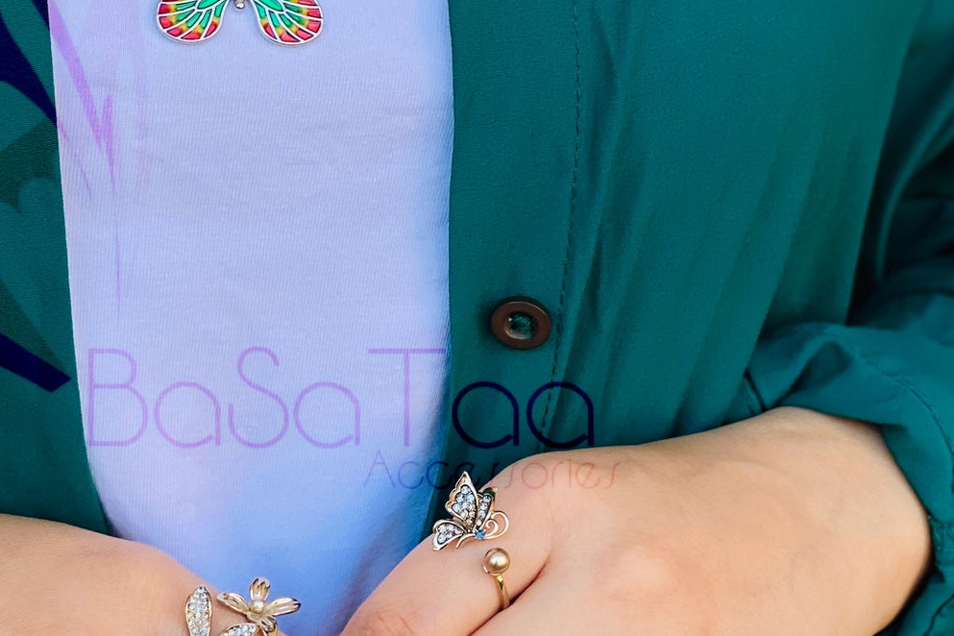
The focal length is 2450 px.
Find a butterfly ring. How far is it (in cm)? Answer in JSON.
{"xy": [475, 526], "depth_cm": 46.7}
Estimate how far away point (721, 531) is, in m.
0.478
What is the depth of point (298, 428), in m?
0.486
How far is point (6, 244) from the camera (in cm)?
47.4
